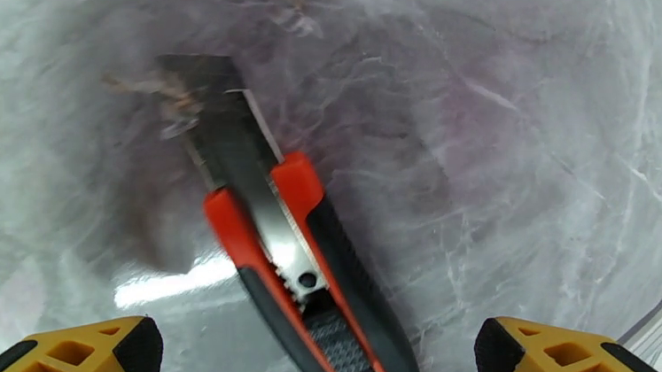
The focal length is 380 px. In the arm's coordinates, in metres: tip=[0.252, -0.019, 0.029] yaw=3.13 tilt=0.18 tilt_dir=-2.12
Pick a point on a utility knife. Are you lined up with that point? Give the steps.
Utility knife: pixel (307, 277)
Where the gripper would land: (322, 325)
Offset right in the image ≈ -0.004 m
Offset up in the image ≈ 0.015 m
Image right, in the arm's axes = (cos(yaw), sin(yaw)) = (cos(3.13), sin(3.13)) = (-1.000, 0.012)
Image up, in the arm's axes = (-sin(yaw), cos(yaw)) = (-0.012, -1.000)
Move = offset right * image right + offset up * image up = -0.004 * (-1.000, 0.012) + 0.015 * (-0.012, -1.000) = (0.004, -0.015) m
Target = tip + move = (0.252, -0.019) + (0.004, -0.015) = (0.256, -0.034) m
Distance to move = sqrt(0.004^2 + (-0.015)^2) = 0.016 m
Lined up (within 0.02 m)? 0.016 < 0.02, so yes
